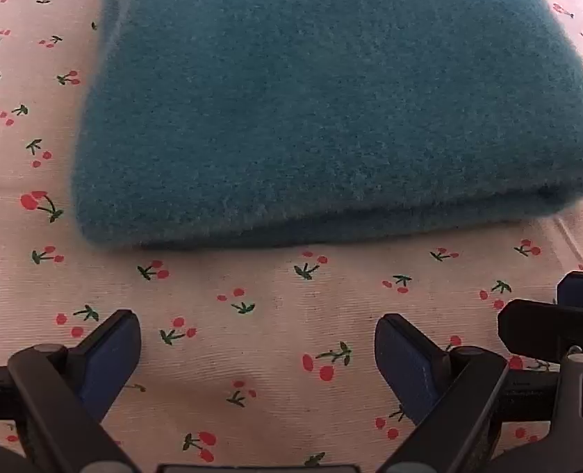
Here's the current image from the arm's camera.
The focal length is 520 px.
Which lies at the greater depth: the point at (x=402, y=462) or the point at (x=582, y=236)? Reply in plain English.
The point at (x=582, y=236), I'd say.
Does the point at (x=438, y=362) sit beyond the 40 mm mark from the camera?
Yes.
Estimate how far from the lens the point at (x=174, y=249) is. Answer in millimetres. Reply in plain English.
I'd say 191 mm.
Judge whether the point at (x=376, y=277) lies more than 80 mm away from the camera.
Yes.
Estimate, in the real 3D scene, the distance from the point at (x=210, y=132) to the point at (x=402, y=462). Answer in millimetres. Reply in plain English.
roughly 126 mm
Depth to the point at (x=210, y=132), please. Answer in millimetres. Reply in plain English.
That's 165 mm.
